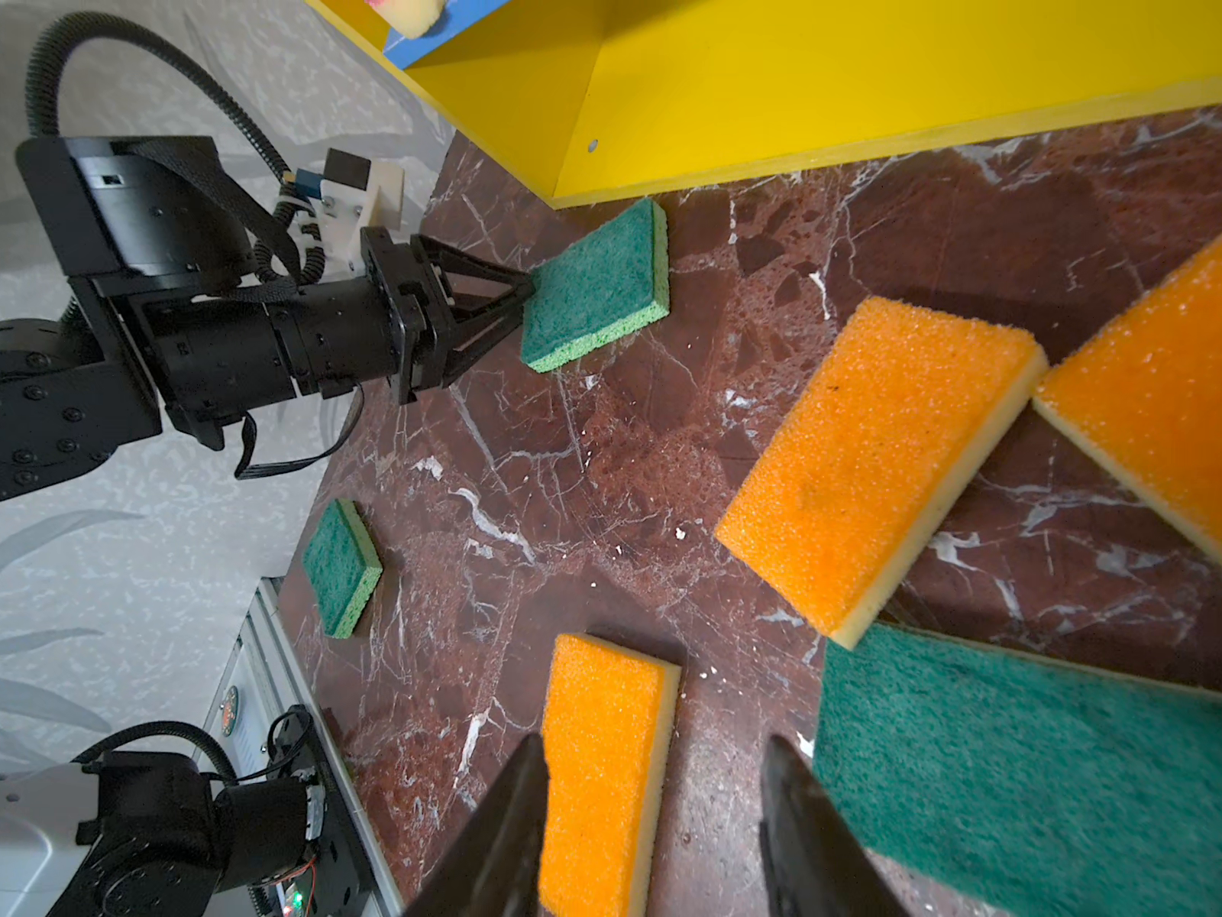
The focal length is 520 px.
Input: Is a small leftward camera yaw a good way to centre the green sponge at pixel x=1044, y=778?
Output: No.
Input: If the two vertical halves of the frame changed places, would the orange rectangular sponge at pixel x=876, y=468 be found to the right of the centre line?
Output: No.
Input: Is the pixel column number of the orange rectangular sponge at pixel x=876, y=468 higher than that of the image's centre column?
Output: Yes.
